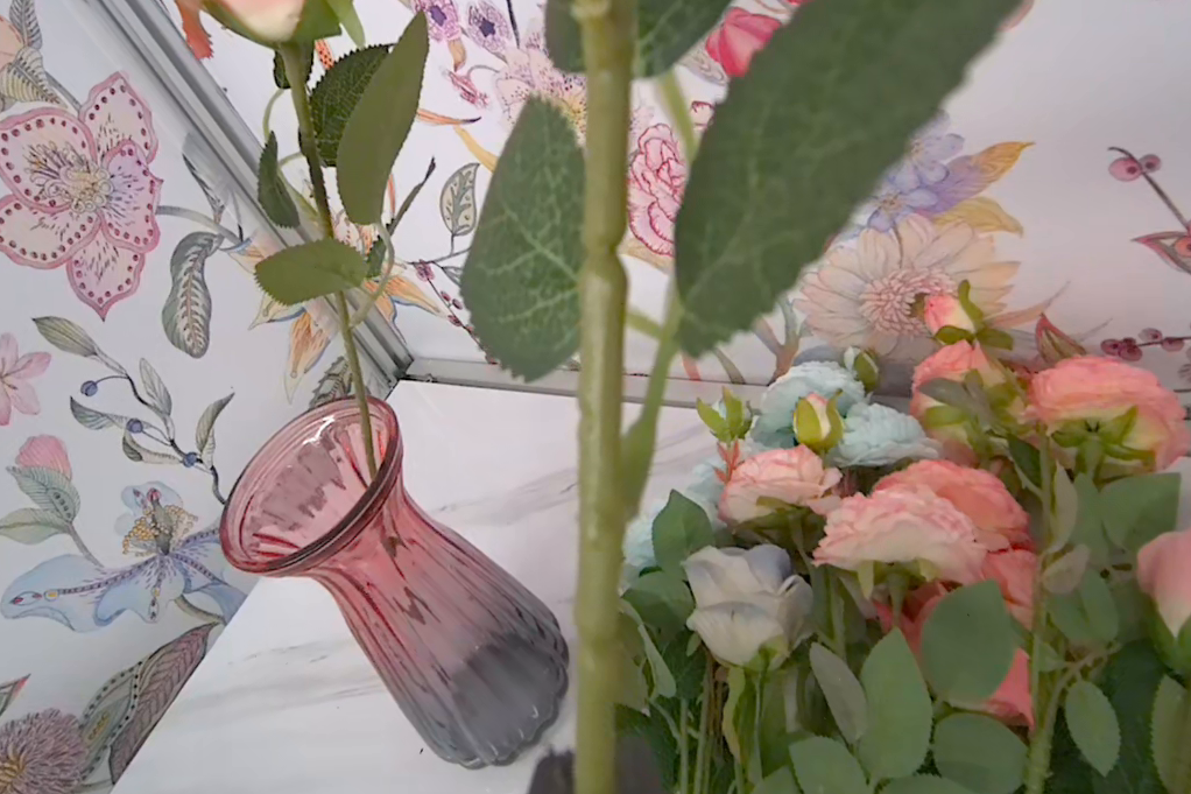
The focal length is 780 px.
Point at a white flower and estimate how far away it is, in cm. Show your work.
Location: (756, 601)
Endpoints: (696, 606), (810, 604)
Span in the image = sqrt((810 - 696)**2 + (606 - 604)**2) = 114 px
Actual span ~ 5.4 cm
Depth = focal length * actual span / span in the image = 780 * 5.4 / 114 = 36.9 cm
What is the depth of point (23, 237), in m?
0.598
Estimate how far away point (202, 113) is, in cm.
67.2
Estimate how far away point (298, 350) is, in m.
0.784
